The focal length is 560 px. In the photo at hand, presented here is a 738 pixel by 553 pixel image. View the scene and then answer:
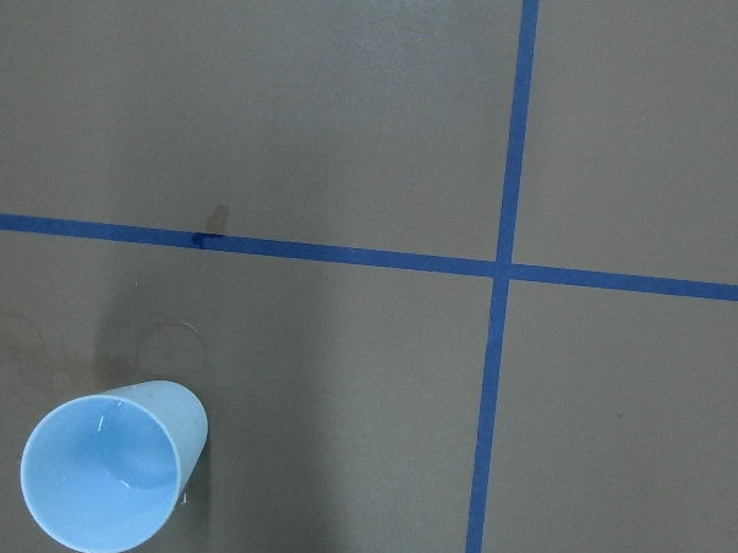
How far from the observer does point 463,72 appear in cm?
34.4

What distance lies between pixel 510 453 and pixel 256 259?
199 millimetres

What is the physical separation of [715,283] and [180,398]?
332 millimetres

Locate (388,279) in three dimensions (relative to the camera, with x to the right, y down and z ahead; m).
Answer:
(0.012, 0.002, 0.349)

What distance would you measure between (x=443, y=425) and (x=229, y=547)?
6.07 inches

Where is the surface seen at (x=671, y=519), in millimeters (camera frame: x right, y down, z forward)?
(191, 154, 355)

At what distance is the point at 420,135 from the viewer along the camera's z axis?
1.133 feet

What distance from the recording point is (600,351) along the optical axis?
351 millimetres

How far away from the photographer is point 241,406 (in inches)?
13.86

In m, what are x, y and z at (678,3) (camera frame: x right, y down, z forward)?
(0.191, -0.169, 0.342)

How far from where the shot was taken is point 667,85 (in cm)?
34.4

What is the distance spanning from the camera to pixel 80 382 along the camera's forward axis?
35.2 centimetres

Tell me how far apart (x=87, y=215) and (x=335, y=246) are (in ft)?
0.50

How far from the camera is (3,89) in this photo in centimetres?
34.4

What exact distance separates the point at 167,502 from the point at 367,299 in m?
0.16

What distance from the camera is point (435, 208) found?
34.7 cm

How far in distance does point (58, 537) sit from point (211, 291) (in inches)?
5.83

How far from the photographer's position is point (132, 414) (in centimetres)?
34.3
